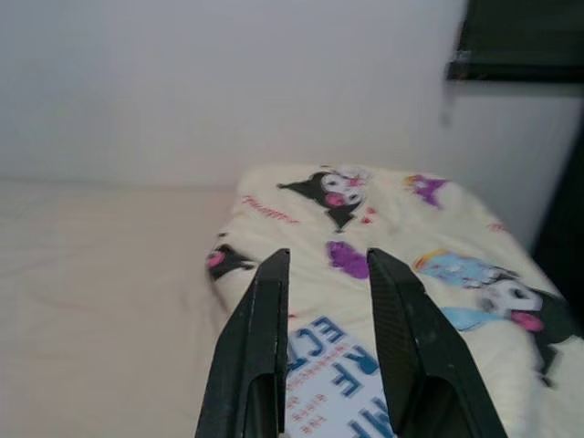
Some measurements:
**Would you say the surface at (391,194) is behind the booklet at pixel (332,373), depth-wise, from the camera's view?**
Yes.

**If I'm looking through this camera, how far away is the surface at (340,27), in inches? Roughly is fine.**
36 inches.

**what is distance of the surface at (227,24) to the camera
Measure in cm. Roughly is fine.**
90 centimeters.

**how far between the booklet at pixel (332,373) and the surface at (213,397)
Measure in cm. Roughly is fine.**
43 centimeters.

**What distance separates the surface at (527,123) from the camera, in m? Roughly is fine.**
1.03 meters.

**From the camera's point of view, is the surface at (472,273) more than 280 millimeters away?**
Yes.

